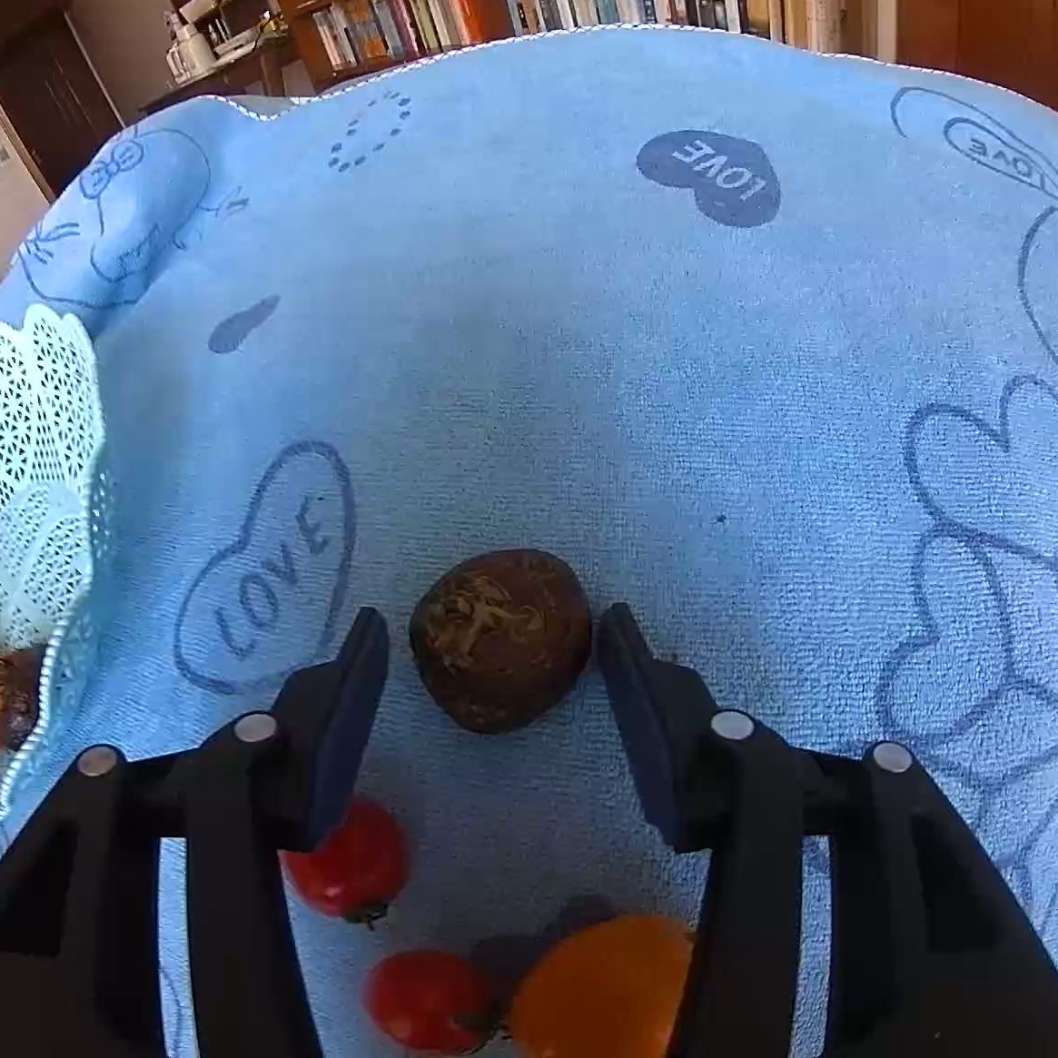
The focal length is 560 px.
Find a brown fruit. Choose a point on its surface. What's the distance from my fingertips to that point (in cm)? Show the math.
Where the fingertips would meet: pixel (498, 630), depth ≈ 12.9 cm
Brown fruit: pixel (499, 638), depth ≈ 11.0 cm
Forward = object depth - fingertip depth = 11.0 - 12.9 = -1.9 cm
Right of the fingertips ≈ 0.0 cm
Down from the fingertips ≈ -0.4 cm
Distance = √(forward² + right² + down²) = √((-1.9)² + 0.0² + (-0.4)²) = 1.9 cm
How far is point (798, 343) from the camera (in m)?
0.148
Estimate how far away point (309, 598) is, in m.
0.147
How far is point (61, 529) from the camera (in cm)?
18.3
